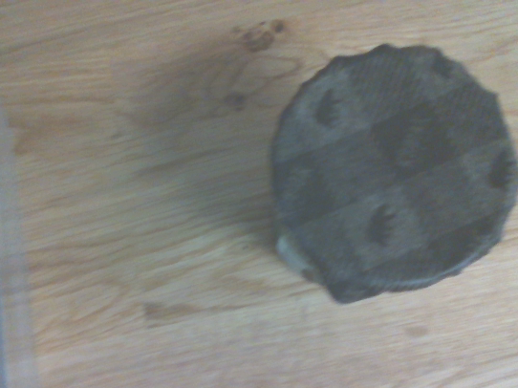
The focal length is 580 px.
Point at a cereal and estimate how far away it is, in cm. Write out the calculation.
Position in the image: (394, 170)
Endpoints: (366, 53), (415, 288)
Size in the image = √((415 - 366)² + (288 - 53)²) = 240 px
Actual size ≈ 9.6 cm
Depth = focal length · actual size / size in the image = 580 · 9.6 / 240 = 23.2 cm
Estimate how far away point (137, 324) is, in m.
0.29
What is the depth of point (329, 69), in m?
0.23
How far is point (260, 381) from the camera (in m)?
0.29
